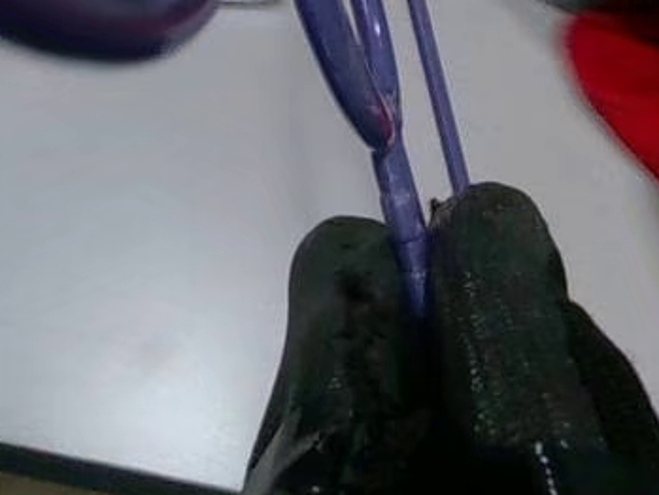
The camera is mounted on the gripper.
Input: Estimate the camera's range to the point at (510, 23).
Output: roughly 418mm
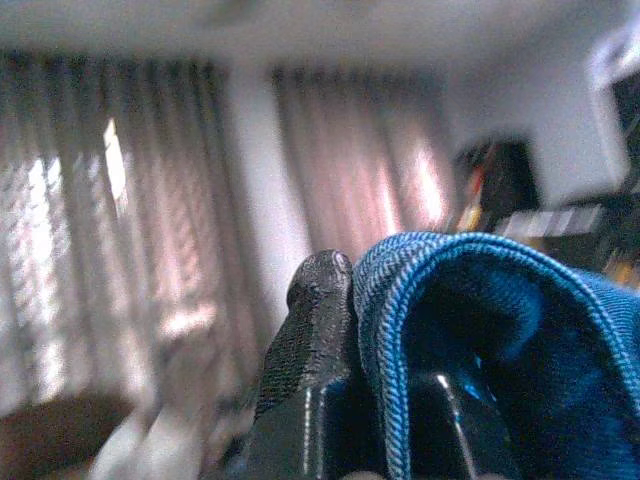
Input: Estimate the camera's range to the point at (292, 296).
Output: roughly 82mm
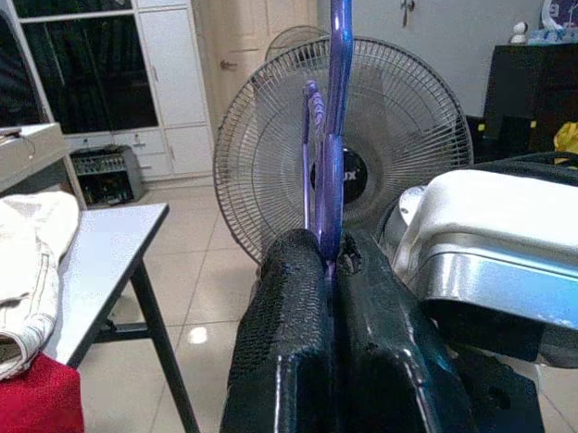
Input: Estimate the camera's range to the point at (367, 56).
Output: roughly 517mm
